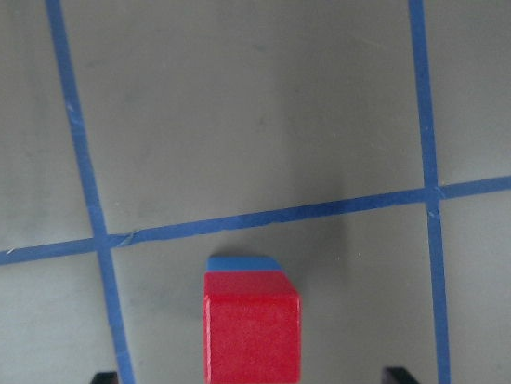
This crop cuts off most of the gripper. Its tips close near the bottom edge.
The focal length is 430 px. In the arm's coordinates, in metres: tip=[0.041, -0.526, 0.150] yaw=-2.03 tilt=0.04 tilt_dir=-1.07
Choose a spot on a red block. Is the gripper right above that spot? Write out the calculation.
Red block: pixel (252, 307)
Going straight down, the gripper lands at: (237, 332)
Gap right in the picture ≈ 0.007 m
Gap up in the picture ≈ 0.012 m
Picture right, in the arm's axes = (cos(yaw), sin(yaw)) = (cos(-2.03), sin(-2.03)) = (-0.443, -0.896)
Picture up, in the arm's axes = (-sin(yaw), cos(yaw)) = (0.896, -0.443)
Move = gap right × picture right + gap up × picture up = 0.007 × (-0.443, -0.896) + 0.012 × (0.896, -0.443) = (0.008, -0.012) m
New position = tip + move = (0.041, -0.526) + (0.008, -0.012) = (0.049, -0.538) m
Distance to move = √(0.008² + (-0.012)²) = 0.014 m
Lined up (within 0.02 m)? 0.014 < 0.02, so yes
